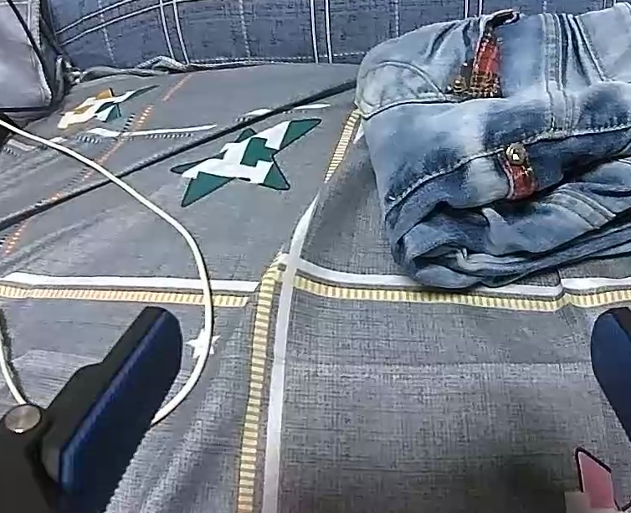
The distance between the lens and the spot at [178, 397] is 8.9 inches.
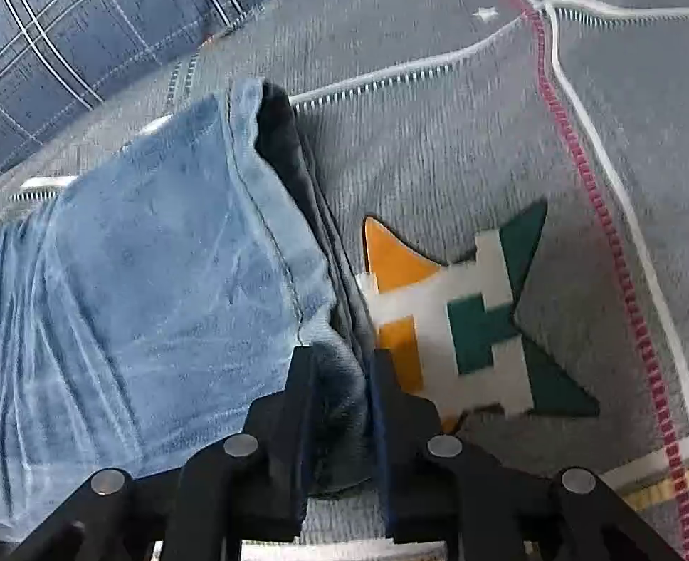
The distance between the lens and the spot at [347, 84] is 7.7 inches.
